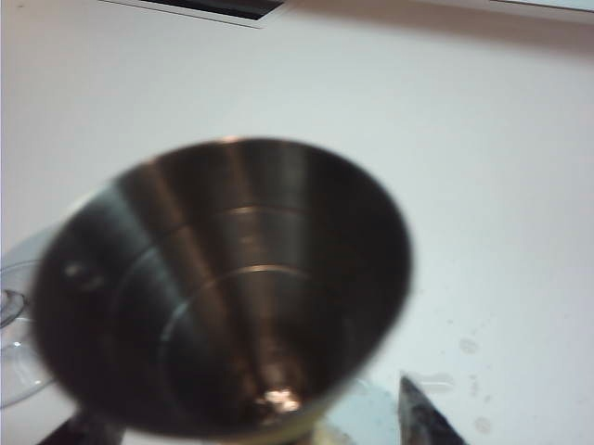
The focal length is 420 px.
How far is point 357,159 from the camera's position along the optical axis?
25.7 cm

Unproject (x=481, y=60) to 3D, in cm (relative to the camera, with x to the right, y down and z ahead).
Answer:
(14.2, -12.8, 33.8)

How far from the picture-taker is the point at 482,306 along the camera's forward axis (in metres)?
0.180

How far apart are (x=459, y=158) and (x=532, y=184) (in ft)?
0.135

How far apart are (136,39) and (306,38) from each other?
162 millimetres

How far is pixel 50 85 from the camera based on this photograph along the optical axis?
344mm

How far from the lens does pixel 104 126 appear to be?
29.6 cm

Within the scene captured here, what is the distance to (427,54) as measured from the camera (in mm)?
351

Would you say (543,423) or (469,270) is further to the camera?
(469,270)

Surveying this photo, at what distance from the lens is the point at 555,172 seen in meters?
0.239

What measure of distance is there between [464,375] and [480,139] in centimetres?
15.9

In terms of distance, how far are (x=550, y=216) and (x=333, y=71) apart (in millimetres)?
197

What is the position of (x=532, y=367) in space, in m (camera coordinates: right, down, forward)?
(0.087, 0.056, 0.161)

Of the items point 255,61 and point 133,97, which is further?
point 255,61

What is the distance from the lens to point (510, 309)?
17.9 centimetres

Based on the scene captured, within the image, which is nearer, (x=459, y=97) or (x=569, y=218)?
(x=569, y=218)

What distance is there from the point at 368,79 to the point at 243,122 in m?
0.106

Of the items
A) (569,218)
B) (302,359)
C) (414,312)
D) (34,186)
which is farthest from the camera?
(34,186)

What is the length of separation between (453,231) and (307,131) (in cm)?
11.9

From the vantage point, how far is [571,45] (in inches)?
13.77

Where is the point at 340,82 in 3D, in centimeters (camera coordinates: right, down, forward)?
(2.9, -10.6, 32.4)

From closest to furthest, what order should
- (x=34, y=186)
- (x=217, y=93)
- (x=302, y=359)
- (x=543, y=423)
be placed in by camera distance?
(x=302, y=359), (x=543, y=423), (x=34, y=186), (x=217, y=93)

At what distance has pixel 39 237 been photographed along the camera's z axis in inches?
8.73
